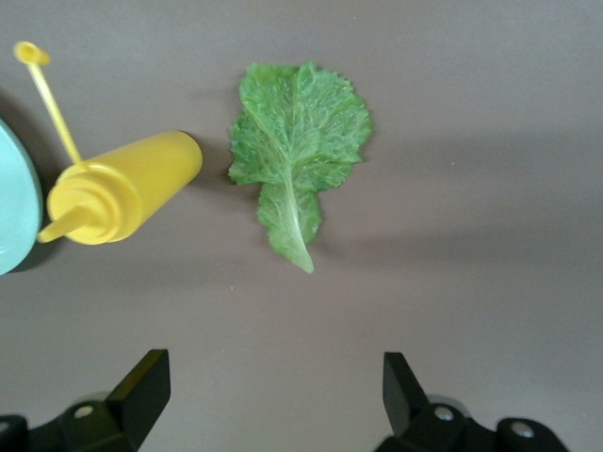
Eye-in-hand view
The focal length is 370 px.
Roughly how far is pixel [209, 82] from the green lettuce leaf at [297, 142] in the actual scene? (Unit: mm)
approx. 91 mm
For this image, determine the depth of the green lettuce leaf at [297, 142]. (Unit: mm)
approx. 300 mm
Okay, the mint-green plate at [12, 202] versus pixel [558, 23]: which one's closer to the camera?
pixel [558, 23]
